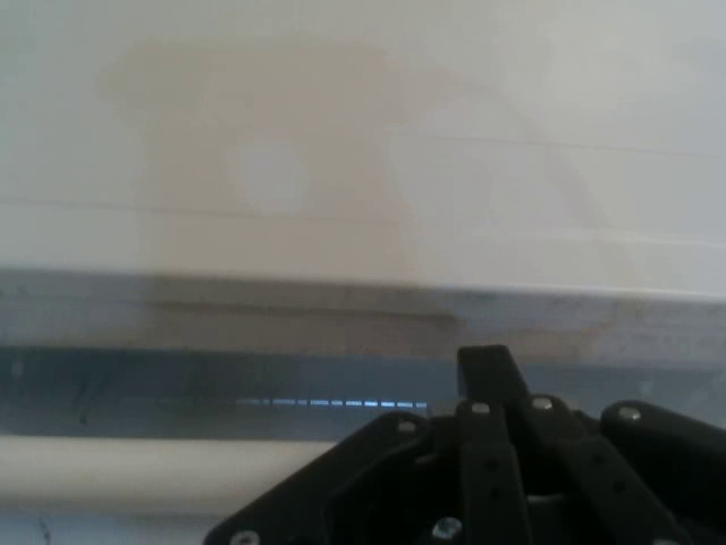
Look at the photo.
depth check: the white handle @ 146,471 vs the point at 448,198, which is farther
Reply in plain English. Measured from the camera, the farther of the white handle @ 146,471 and the point at 448,198 is the point at 448,198.
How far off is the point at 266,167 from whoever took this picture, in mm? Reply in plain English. Measured from the camera, the point at 266,167 is 202 millimetres away.
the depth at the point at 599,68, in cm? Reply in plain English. Along the camera's viewing axis, the point at 599,68 is 24.1 centimetres out.
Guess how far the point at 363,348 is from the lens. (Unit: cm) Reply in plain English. The point at 363,348 has a depth from the camera of 21.9 centimetres.
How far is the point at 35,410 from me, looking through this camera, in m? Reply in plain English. The camera is separated from the point at 35,410 by 0.431 metres.
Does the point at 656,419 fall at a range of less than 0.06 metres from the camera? Nope
